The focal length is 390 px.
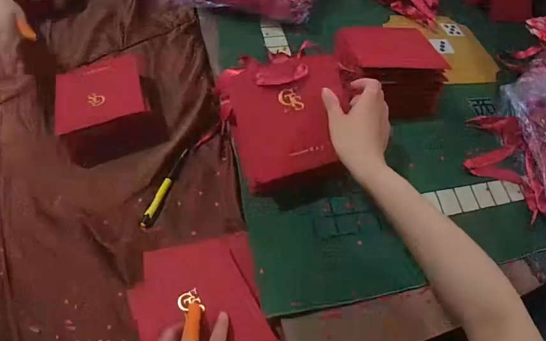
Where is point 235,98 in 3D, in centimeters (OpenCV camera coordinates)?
(-4.9, -9.4, 50.5)

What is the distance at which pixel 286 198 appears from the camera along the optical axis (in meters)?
0.499

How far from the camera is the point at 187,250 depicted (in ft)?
1.569

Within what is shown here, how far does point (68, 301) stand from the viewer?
431 millimetres

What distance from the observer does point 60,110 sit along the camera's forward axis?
0.534 m

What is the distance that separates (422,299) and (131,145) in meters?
0.460

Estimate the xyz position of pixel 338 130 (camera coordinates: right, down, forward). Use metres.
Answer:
(0.076, -0.047, 0.451)

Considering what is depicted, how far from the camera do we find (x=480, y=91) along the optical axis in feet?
2.079

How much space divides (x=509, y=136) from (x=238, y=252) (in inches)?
18.33

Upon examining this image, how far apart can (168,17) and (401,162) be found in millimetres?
530

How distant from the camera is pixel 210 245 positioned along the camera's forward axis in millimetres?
478

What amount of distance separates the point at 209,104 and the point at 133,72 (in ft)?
0.444

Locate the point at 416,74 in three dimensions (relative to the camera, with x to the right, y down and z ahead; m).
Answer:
(0.236, -0.160, 0.603)

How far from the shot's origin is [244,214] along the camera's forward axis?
0.497m

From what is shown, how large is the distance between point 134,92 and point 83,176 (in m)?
0.147

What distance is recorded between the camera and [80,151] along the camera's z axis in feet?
1.846

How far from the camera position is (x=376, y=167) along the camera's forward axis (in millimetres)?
426
